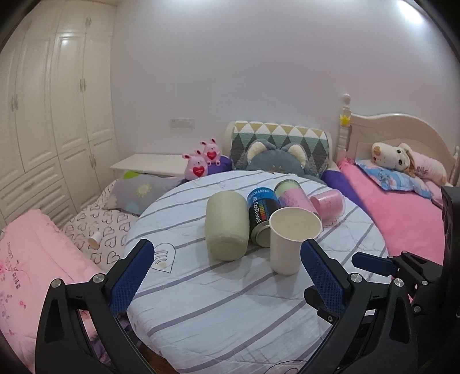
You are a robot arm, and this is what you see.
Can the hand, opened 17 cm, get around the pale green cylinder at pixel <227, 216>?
Yep.

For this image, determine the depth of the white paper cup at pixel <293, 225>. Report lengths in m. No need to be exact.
0.25 m.

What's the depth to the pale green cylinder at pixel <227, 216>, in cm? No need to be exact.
27 cm.

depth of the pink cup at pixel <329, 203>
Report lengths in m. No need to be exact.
0.32 m.

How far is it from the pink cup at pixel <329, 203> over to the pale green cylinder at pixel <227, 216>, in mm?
220 mm.

